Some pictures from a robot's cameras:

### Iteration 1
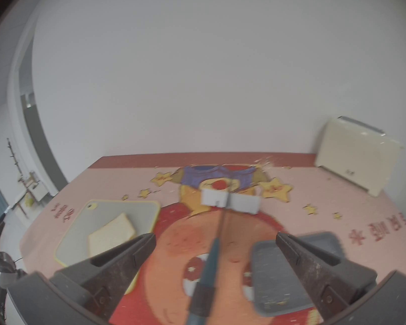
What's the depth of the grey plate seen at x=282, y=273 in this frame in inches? 4.7 in
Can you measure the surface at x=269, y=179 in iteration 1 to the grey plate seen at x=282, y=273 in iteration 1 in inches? 8.8 in

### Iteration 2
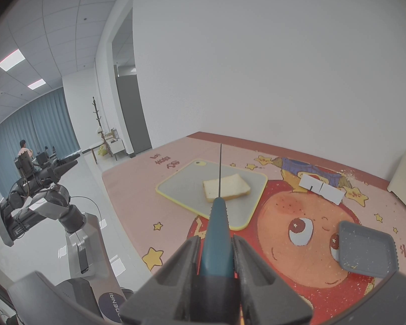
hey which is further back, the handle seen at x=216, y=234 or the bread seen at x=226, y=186 the bread

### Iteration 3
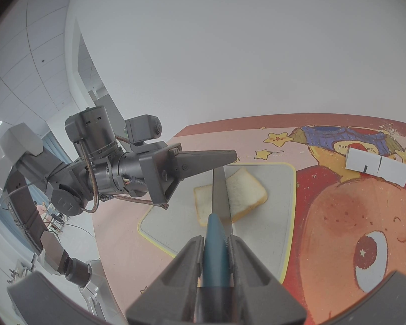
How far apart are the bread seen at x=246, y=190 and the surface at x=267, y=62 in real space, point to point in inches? 14.4 in
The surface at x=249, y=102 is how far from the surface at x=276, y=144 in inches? 8.8 in
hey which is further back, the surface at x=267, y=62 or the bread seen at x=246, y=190 the surface at x=267, y=62
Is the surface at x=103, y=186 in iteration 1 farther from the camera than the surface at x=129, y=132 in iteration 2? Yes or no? no
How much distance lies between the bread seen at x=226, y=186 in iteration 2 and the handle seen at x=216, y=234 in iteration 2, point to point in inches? 8.8 in
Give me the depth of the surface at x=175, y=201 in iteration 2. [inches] 11.4 in
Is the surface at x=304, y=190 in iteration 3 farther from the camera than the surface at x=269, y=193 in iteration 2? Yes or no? no
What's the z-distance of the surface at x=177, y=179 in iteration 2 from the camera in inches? 14.5 in
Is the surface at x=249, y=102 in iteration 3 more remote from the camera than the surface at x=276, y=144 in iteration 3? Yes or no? yes
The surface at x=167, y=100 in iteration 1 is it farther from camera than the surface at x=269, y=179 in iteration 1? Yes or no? yes
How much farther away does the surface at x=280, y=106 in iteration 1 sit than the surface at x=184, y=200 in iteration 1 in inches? 2.1 in
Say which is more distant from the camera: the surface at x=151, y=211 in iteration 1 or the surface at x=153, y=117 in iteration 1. the surface at x=153, y=117 in iteration 1
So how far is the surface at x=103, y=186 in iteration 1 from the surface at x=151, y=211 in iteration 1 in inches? 9.7 in
